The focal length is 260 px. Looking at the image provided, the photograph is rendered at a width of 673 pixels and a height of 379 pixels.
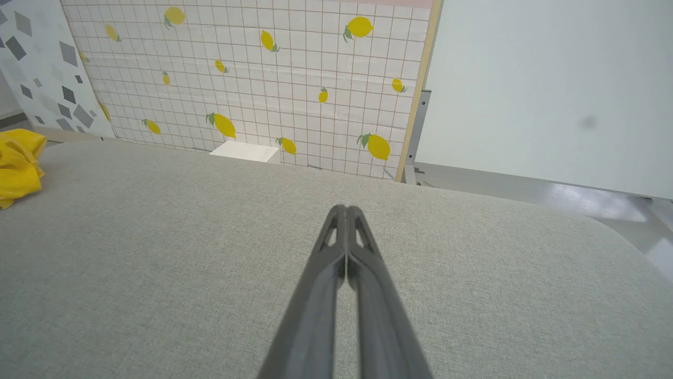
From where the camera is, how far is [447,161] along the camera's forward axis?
1.047m

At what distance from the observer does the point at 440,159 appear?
104.8 centimetres

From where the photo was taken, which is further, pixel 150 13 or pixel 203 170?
pixel 150 13

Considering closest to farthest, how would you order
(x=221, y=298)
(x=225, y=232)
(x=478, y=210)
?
(x=221, y=298) → (x=225, y=232) → (x=478, y=210)

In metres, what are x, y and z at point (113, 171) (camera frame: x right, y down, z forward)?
(-0.355, -0.029, 0.398)

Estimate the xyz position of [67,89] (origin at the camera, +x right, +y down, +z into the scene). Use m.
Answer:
(-1.126, -0.416, 1.017)

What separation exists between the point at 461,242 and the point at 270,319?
0.229m

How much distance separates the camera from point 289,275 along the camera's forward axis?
25.4cm

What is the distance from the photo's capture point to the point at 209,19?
2.532 feet

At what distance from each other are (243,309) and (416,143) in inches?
36.81

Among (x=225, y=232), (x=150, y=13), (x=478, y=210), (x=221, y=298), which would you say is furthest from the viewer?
(x=150, y=13)

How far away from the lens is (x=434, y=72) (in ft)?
2.902

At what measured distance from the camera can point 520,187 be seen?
1.024 meters

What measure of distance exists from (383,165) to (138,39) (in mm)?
943

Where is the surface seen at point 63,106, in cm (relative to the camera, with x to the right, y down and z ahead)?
(-120.3, -36.7, 107.3)

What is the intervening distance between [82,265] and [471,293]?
0.385m

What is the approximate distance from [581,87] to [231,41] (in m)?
1.130

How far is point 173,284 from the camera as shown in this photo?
0.239 metres

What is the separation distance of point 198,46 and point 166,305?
88.1 centimetres

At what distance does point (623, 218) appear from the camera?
0.986m

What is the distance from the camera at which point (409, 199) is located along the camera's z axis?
0.387 m

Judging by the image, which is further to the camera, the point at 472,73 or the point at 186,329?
the point at 472,73
